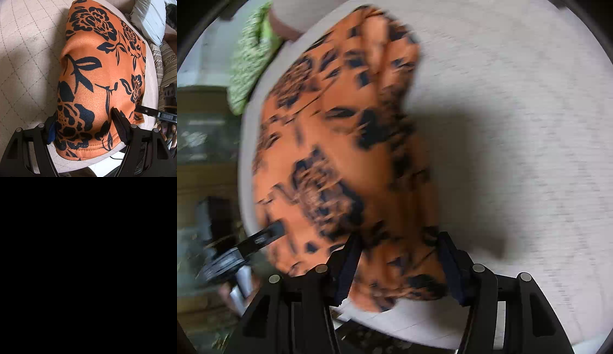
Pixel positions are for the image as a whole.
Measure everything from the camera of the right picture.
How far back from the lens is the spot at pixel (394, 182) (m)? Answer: 0.112 m
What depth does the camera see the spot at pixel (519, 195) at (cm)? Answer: 8.9 cm
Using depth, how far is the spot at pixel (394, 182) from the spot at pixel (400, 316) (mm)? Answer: 140 mm
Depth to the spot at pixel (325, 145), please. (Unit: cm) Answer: 12.0 cm
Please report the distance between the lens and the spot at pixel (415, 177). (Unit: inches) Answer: 4.6 in
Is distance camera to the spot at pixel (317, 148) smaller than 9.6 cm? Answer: no
